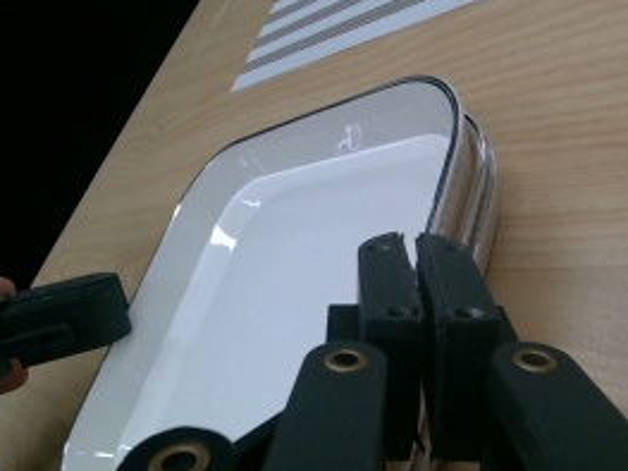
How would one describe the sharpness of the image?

Somewhat soft and grainy

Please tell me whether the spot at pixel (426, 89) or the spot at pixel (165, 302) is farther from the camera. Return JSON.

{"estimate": "spot at pixel (165, 302)"}

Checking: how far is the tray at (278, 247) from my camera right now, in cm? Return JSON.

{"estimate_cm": 20.9}

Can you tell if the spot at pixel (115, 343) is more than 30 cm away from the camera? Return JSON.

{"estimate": false}

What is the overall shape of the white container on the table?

Rectangular with rounded corners

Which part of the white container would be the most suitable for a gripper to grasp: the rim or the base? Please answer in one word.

Rim

